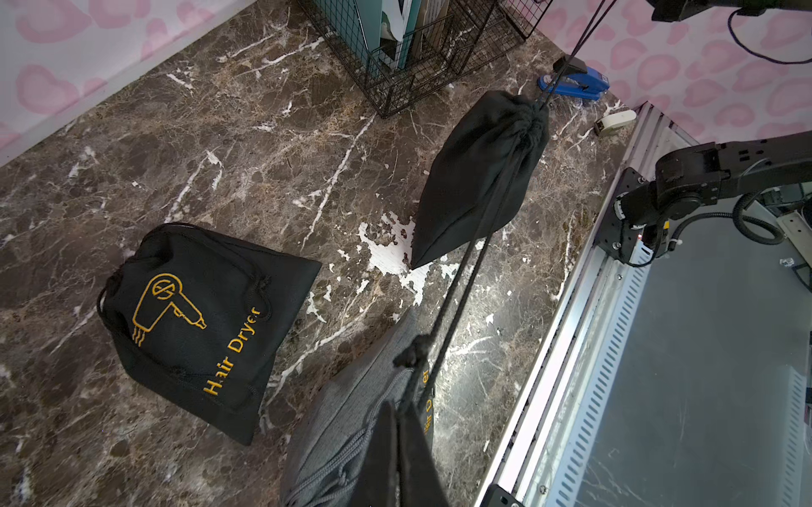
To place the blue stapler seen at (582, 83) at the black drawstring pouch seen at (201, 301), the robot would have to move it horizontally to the left in the image.
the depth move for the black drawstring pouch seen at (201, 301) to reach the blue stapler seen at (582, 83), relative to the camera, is farther
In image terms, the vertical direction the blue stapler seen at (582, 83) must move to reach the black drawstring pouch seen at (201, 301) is down.
